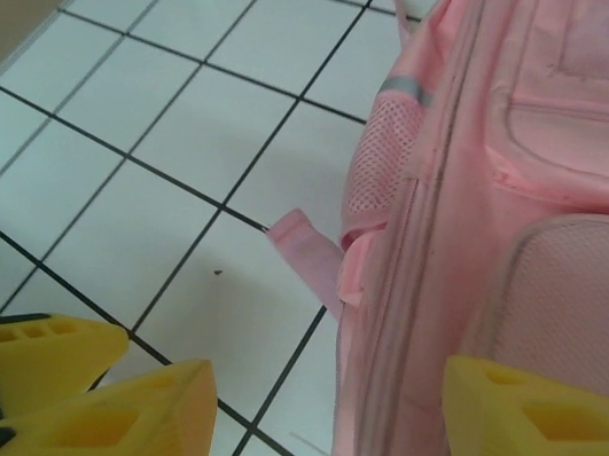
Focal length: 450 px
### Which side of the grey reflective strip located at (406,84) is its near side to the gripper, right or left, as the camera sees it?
left

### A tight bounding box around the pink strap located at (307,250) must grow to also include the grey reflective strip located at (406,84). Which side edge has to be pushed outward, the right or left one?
right

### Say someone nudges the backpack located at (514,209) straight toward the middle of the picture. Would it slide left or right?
left

